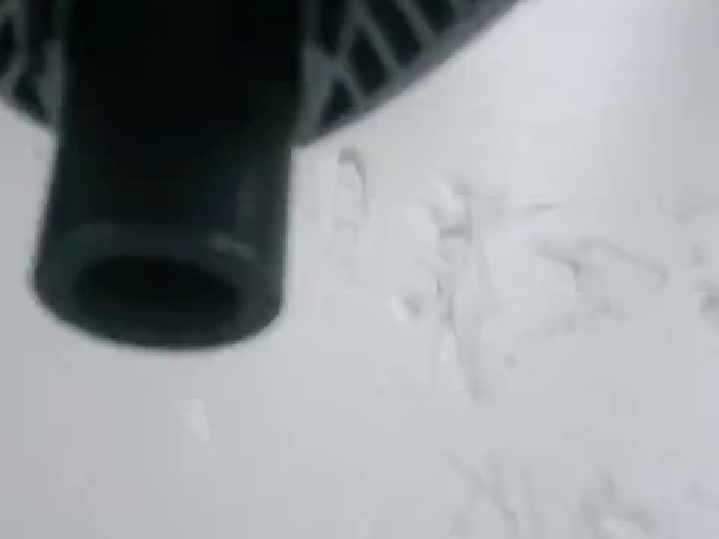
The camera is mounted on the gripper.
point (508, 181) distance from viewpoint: 20.0 centimetres.
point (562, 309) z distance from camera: 21.4 centimetres.
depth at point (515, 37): 18.7 centimetres.
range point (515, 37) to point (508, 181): 4.0 centimetres.
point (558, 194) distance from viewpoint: 20.2 centimetres.
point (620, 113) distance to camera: 19.4 centimetres.
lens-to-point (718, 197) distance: 20.2 centimetres.
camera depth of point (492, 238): 20.6 centimetres.
